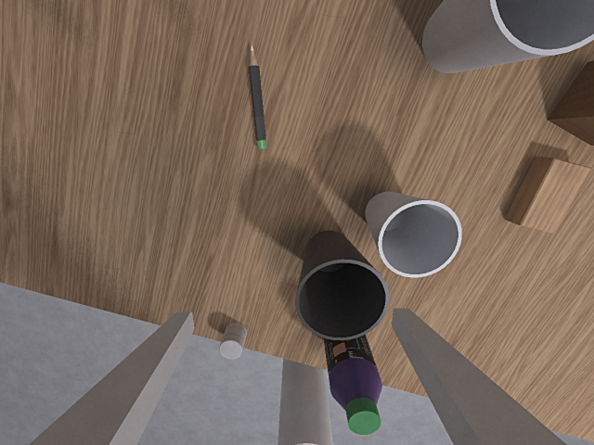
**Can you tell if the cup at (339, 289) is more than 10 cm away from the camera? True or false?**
True

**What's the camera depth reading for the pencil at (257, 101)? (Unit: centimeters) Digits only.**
26.7

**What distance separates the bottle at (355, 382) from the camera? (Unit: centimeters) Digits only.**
26.5

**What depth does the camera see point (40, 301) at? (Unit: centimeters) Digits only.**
118.5

